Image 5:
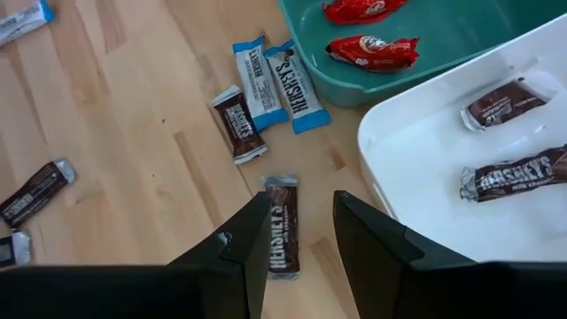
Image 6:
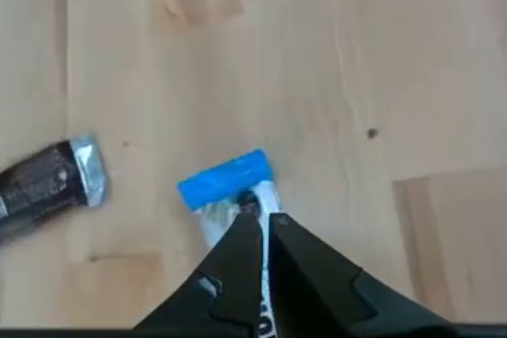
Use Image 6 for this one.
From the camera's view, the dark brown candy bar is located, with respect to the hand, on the left.
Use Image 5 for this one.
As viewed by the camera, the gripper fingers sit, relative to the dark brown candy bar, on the left.
